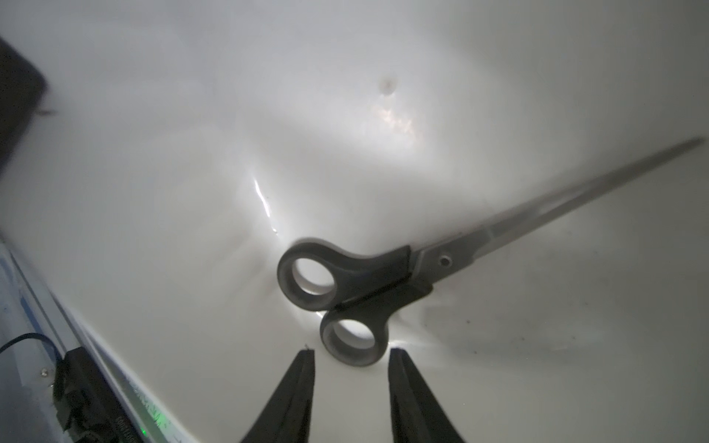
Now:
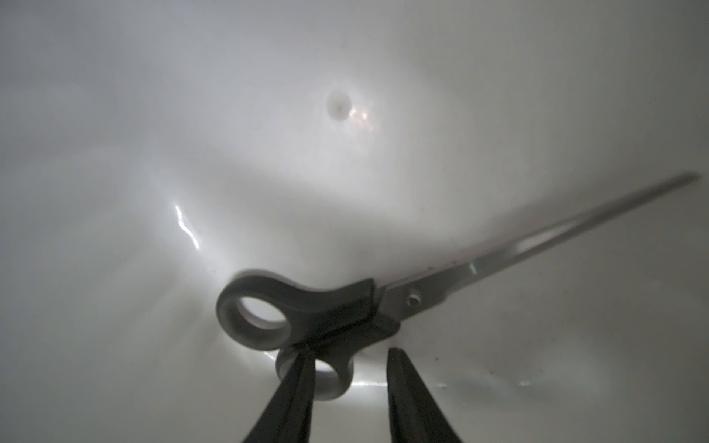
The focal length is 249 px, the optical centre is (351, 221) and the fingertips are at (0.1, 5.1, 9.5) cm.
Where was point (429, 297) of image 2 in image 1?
[459, 259]
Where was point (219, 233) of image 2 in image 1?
[285, 200]
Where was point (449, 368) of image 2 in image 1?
[480, 331]
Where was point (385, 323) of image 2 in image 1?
[419, 284]
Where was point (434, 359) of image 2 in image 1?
[465, 322]
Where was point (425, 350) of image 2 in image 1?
[457, 313]
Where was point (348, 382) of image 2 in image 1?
[384, 346]
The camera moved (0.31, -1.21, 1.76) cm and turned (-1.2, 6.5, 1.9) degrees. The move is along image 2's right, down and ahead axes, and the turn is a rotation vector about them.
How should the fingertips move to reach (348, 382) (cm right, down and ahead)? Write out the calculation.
In image 1: (384, 346)
Lens distortion: small
Corrected for the turn = (384, 346) rotated by (1.2, -6.5, -1.9) degrees = (359, 338)
Disparity in y = 338 - 382 = -44 px
Pixels from centre = 338 - 221 = 117 px
Depth = (focal length · move down - pixels from centre · move ahead) / disparity = (249 · (-1.21) - 117 · 1.76) / (-44) = (-301.29 - 205.92) / (-44) = -507.21 / (-44) = 11.5 cm
Right of the camera ≈ -0.1 cm
Down from the camera ≈ 7.0 cm
Offset = (right, down, depth) - fingertips = (-0.1, 7.0, 11.5) - (0.1, 5.1, 9.5) = (-0.2, 1.9, 2.0) cm
Between the fingers? no
